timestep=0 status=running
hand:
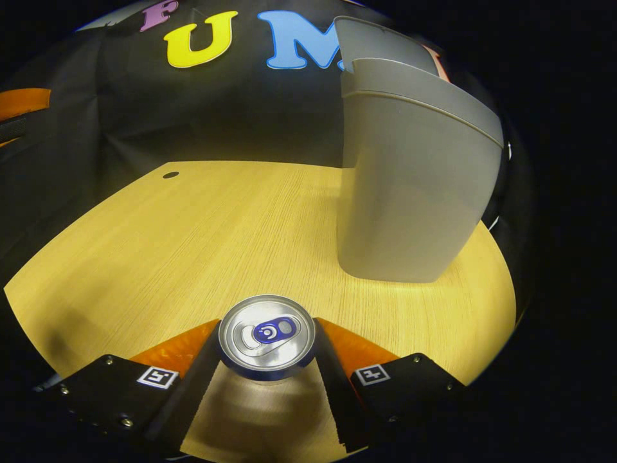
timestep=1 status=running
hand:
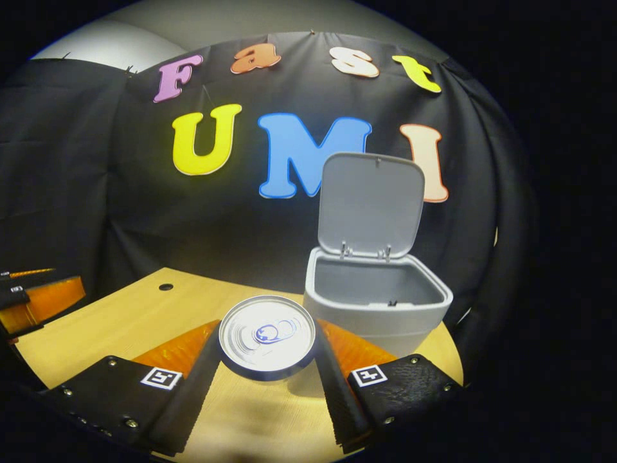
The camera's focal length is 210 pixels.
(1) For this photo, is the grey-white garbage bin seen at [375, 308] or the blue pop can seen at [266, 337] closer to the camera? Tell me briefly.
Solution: The blue pop can, it seems.
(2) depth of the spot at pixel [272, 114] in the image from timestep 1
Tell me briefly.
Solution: It's roughly 541mm from the lens.
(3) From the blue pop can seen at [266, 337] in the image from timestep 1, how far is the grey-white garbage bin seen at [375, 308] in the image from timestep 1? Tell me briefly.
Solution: I get 111mm.
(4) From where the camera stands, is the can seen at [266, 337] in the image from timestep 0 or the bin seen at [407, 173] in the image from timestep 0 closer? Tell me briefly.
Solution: Pretty sure it's the can.
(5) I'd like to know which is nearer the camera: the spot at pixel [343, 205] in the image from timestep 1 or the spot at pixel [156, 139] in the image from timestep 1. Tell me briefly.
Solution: The spot at pixel [343, 205] in the image from timestep 1 is the nearer one.
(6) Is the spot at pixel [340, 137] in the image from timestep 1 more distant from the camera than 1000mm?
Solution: No
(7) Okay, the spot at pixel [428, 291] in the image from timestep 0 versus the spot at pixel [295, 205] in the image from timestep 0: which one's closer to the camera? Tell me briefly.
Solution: I'd say the spot at pixel [428, 291] in the image from timestep 0.
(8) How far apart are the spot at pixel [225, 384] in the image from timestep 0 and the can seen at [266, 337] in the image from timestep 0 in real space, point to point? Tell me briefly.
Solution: Somewhere around 106mm.
